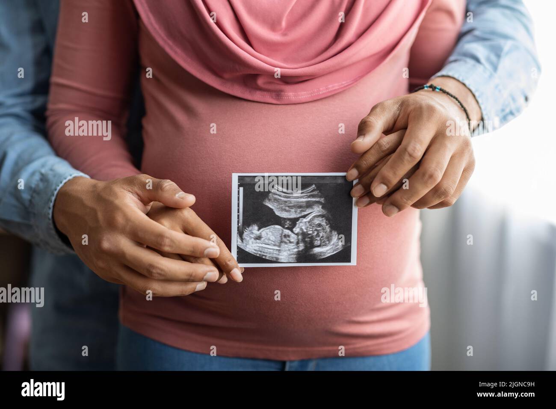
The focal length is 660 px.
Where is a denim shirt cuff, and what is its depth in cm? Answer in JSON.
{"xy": [47, 205], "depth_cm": 64.6}
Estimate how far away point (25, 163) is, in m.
0.67
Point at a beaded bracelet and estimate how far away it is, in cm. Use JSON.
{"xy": [448, 93], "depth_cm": 63.1}
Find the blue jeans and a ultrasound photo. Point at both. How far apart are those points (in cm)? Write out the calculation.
Blue jeans: at (187, 360), depth ≈ 66.6 cm
Ultrasound photo: at (293, 220), depth ≈ 61.5 cm
Difference across the image ≈ 17.8 cm
Depth difference = 66.6 - 61.5 = 5.1 cm
Straight-line distance = √(difference across the image² + depth difference²) = √(17.8² + 5.1²) = 18.5 cm
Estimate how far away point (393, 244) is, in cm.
66.0
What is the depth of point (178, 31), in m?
0.63
